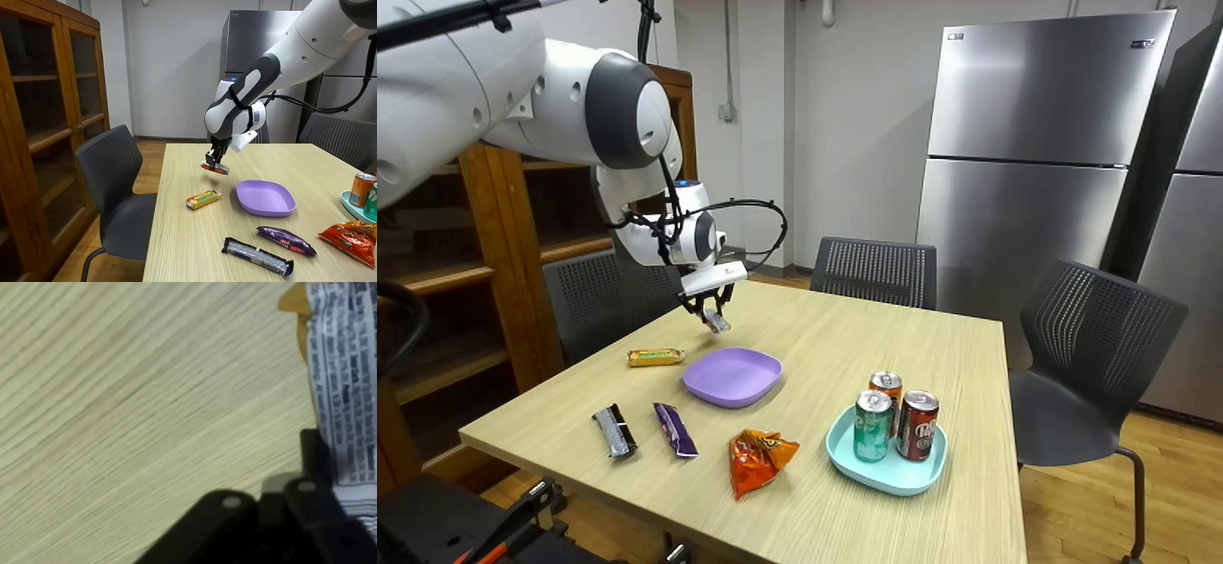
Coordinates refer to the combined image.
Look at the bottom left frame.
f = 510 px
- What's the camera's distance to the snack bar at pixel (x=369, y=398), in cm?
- 13.9 cm
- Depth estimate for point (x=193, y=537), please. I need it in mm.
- 110 mm
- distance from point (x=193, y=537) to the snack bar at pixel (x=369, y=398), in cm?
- 6.6 cm
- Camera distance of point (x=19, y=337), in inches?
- 10.5 in
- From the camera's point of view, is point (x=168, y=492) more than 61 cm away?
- No
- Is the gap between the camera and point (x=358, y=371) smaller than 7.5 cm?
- No
